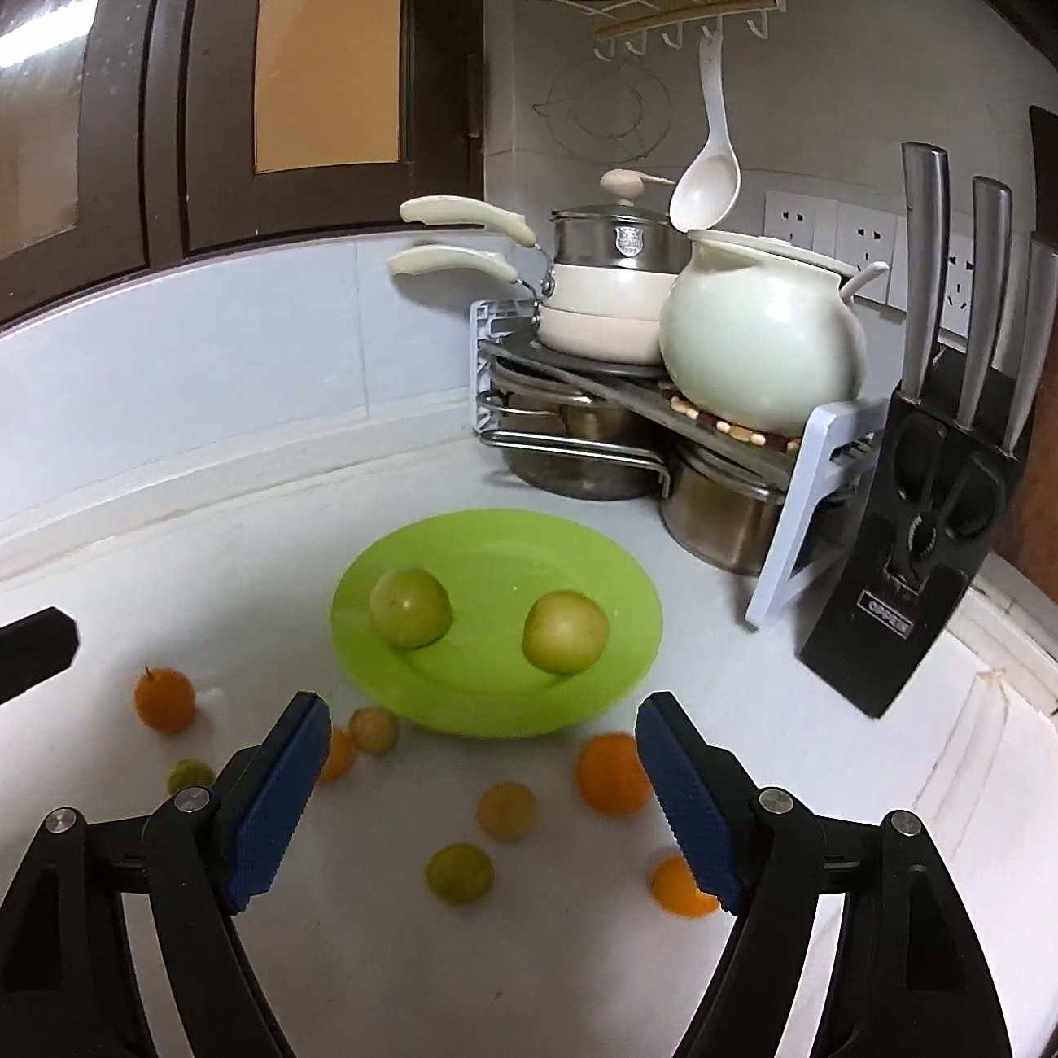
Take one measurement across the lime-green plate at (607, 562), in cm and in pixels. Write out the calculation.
Real size ≈ 21.6 cm
Opposite edges: (329, 623), (662, 623)
Apparent size = 662 − 329 = 333 px
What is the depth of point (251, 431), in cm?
47.8
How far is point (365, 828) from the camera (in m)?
0.218
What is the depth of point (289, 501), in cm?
47.7
